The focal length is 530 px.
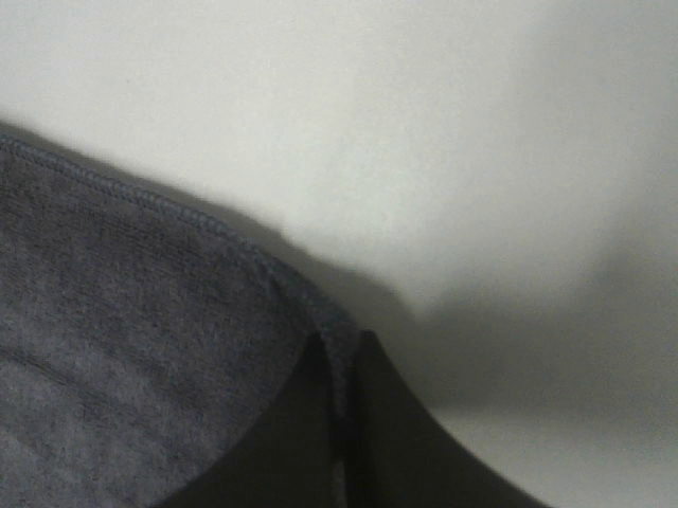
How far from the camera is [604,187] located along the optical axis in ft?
0.338

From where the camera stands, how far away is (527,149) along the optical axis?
10.7 cm

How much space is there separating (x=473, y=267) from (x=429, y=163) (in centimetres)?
2.5

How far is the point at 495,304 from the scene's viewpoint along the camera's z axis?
116 millimetres

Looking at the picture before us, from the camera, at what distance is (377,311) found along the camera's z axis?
126 millimetres

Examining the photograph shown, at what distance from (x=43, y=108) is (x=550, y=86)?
0.432 feet

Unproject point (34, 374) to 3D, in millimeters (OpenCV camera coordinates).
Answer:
(-94, 43, 164)

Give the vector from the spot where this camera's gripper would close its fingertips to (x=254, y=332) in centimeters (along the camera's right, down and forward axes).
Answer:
(-2.1, -0.7, 1.3)

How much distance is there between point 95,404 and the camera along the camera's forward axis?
0.158m

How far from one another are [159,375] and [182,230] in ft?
0.140

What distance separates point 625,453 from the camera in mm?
114

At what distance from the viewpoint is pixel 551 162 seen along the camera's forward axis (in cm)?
10.5

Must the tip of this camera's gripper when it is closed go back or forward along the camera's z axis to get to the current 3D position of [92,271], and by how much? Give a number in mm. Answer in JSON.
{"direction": "forward", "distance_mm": 27}

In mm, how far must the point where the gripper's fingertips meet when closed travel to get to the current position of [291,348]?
16

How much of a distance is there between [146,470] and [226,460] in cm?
10.2

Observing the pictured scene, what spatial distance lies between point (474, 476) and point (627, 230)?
0.203 ft

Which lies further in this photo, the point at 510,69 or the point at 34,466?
the point at 34,466

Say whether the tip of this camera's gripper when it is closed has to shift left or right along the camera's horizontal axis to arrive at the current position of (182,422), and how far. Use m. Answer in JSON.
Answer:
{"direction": "left", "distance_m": 0.043}

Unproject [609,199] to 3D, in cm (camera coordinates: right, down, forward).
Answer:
(5.2, -0.7, 10.3)

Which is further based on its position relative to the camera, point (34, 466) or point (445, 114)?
point (34, 466)

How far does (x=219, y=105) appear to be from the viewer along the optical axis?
5.07 inches

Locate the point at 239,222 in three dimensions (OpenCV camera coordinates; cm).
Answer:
(-2.5, -0.3, 13.5)

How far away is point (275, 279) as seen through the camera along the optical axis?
0.415 ft

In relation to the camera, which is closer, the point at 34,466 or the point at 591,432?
the point at 591,432

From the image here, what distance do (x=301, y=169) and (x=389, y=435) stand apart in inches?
2.66
